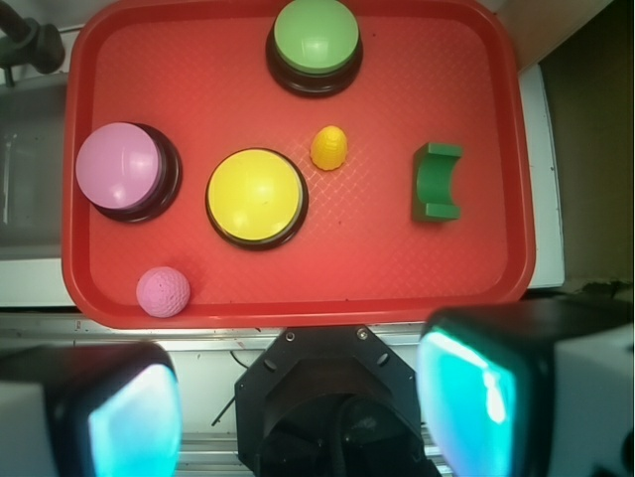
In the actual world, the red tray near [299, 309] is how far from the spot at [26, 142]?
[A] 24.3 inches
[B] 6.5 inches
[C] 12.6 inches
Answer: C
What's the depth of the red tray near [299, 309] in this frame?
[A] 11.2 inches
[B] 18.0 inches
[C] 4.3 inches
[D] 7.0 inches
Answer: A
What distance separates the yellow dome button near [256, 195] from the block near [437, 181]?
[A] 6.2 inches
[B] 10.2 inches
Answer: A
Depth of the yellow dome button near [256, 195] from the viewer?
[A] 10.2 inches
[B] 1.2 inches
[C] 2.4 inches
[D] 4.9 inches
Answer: A
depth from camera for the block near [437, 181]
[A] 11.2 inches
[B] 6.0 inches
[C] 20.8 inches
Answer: A
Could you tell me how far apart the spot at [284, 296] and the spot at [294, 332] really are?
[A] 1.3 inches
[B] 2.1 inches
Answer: A
